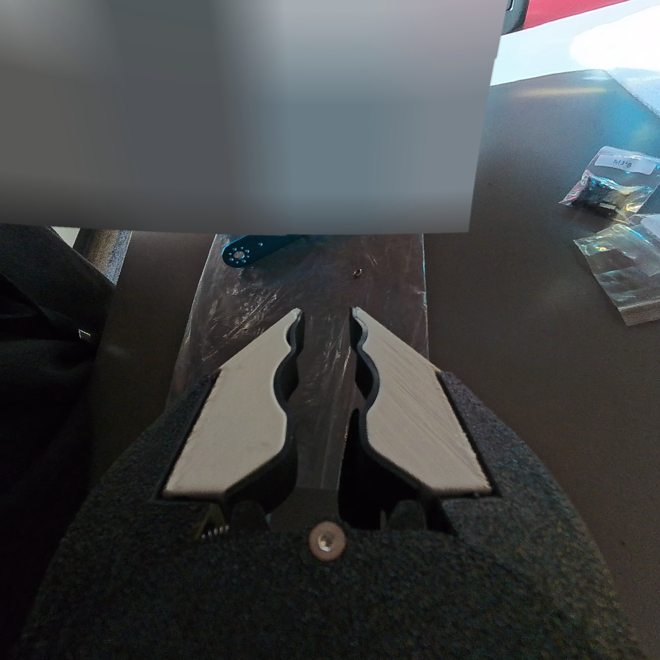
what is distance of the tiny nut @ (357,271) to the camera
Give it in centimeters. 22.3 centimeters
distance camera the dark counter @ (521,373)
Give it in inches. 6.5 inches
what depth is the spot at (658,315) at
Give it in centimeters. 16.0 centimeters
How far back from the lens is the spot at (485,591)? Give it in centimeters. 4.4 centimeters
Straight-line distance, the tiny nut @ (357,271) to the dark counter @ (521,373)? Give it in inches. 4.7 inches
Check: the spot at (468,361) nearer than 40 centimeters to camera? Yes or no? yes
